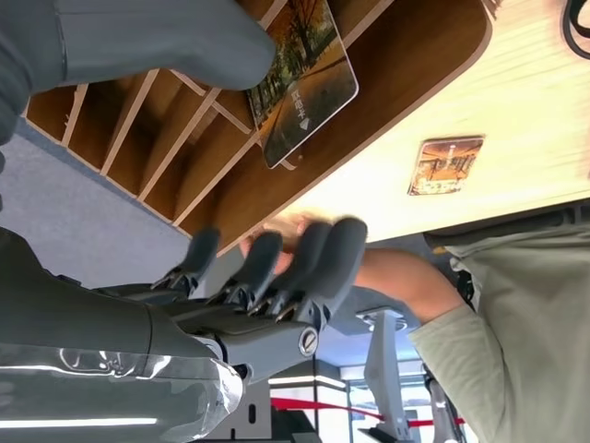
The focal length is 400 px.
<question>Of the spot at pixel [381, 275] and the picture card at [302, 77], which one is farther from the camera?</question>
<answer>the spot at pixel [381, 275]</answer>
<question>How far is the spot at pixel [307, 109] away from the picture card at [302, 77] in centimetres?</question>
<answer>1.4 cm</answer>
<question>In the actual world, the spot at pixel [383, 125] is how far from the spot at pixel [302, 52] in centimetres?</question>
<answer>4.3 cm</answer>
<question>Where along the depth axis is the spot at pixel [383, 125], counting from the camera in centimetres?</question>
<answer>14.9 cm</answer>
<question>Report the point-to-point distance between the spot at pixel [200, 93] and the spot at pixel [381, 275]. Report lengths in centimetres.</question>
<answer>53.5 cm</answer>
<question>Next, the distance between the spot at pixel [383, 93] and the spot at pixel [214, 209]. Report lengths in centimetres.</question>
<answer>14.6 cm</answer>
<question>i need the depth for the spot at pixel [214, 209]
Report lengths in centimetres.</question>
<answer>26.3 cm</answer>
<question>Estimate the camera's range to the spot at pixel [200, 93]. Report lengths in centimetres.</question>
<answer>17.1 cm</answer>
